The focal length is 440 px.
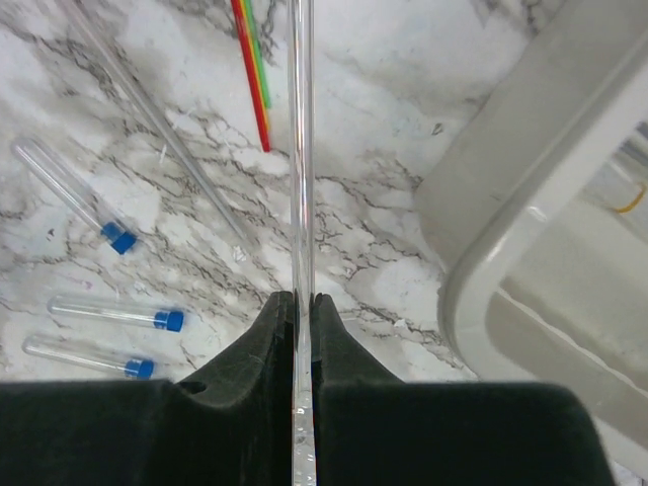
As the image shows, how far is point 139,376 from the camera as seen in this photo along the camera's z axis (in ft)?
0.985

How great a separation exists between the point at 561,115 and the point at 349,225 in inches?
5.89

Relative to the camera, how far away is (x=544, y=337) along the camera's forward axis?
321 mm

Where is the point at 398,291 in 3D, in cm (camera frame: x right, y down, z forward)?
(5.1, 3.3, 30.1)

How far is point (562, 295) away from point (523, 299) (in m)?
0.027

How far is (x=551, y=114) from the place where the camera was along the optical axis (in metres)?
0.159

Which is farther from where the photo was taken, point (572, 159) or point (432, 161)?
point (432, 161)

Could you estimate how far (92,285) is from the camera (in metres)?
0.281

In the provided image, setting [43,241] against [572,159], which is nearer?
[572,159]

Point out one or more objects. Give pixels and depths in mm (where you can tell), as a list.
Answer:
- tub (538, 232): 133 mm
- thin clear glass rod (300, 152)

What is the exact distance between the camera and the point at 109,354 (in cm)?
29.9

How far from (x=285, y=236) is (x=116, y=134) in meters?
0.115

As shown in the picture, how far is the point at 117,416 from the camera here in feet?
0.106

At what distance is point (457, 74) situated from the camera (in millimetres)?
255

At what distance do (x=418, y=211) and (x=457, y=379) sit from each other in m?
0.139

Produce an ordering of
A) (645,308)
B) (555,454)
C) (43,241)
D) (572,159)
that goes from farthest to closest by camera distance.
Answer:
(645,308), (43,241), (572,159), (555,454)

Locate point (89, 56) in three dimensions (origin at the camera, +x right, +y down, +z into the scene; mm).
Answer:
(-127, -102, 237)

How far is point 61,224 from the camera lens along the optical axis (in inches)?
10.48
